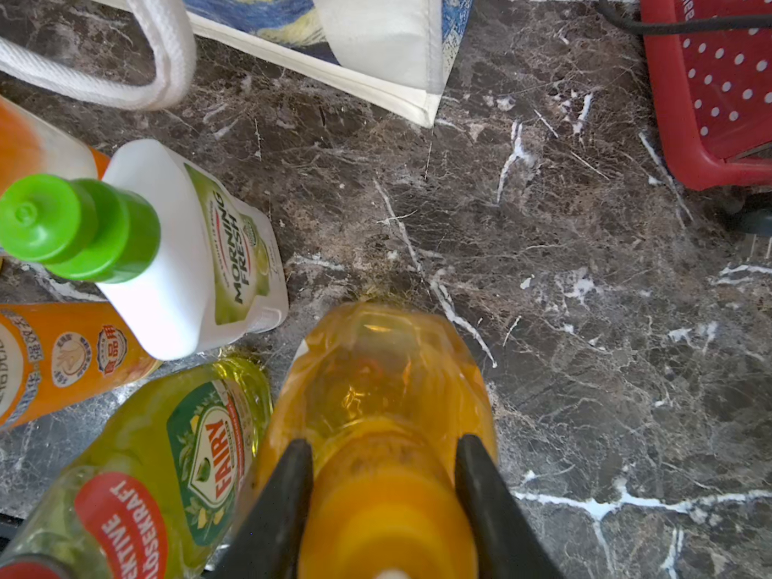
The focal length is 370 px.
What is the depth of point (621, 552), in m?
0.29
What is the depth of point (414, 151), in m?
0.32
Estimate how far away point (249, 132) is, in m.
0.31
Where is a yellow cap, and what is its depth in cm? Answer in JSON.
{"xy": [406, 496], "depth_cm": 7.0}
